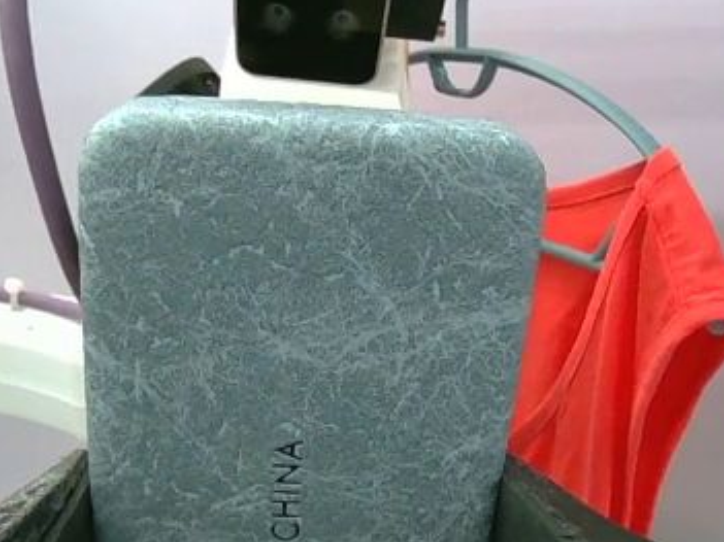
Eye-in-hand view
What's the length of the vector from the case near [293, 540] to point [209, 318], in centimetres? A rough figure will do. roughly 4 cm
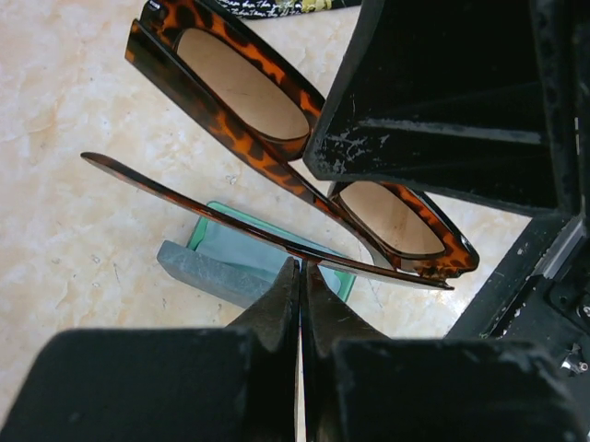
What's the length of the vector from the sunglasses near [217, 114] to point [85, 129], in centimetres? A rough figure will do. roughly 34 cm
